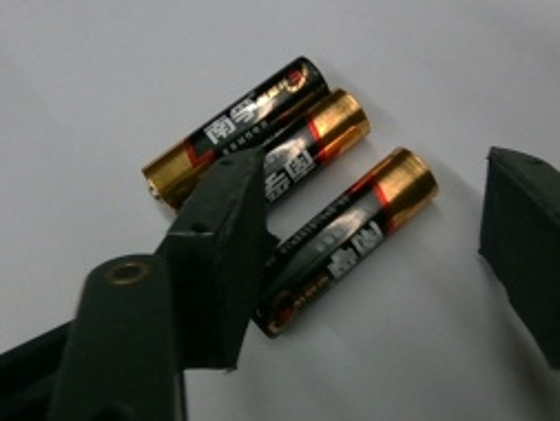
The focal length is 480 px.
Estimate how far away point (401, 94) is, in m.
0.128
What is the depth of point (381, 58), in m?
0.134
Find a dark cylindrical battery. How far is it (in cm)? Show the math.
Pixel: (330, 127)
Edge pixels: (292, 124), (323, 165)
Size in pixels = sqrt((323 - 292)^2 + (165 - 124)^2) = 51 px
Real size ≈ 1.2 cm
Distance = focal length * real size / size in pixels = 480 * 1.2 / 51 = 11.3 cm
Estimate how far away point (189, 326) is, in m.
0.067
